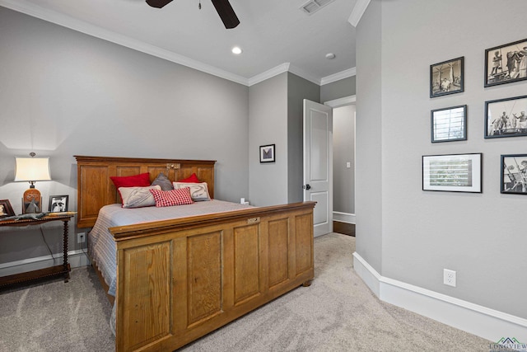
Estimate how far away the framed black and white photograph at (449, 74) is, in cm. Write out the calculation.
Edge pixels: (464, 56), (430, 97)
Actual size ≈ 40.1 cm
Size in the image = √((464 − 430)² + (97 − 56)²) = 53 px
Focal length ≈ 230 px
Depth = focal length × actual size ÷ size in the image = 230 × 40.1 ÷ 53 = 174.0 cm
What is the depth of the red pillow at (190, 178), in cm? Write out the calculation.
Edge pixels: (178, 180), (200, 180)
Actual size ≈ 33.1 cm
Size in the image = 200 − 178 = 22 px
Depth = focal length × actual size ÷ size in the image = 230 × 33.1 ÷ 22 = 346.0 cm
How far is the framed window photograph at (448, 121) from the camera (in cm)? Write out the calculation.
Edge pixels: (449, 107), (449, 141)
Actual size ≈ 26.2 cm
Size in the image = 141 − 107 = 34 px
Depth = focal length × actual size ÷ size in the image = 230 × 26.2 ÷ 34 = 177.2 cm
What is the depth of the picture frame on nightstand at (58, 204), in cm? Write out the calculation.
Edge pixels: (48, 203), (68, 203)
Actual size ≈ 22.3 cm
Size in the image = 68 − 48 = 20 px
Depth = focal length × actual size ÷ size in the image = 230 × 22.3 ÷ 20 = 256.4 cm
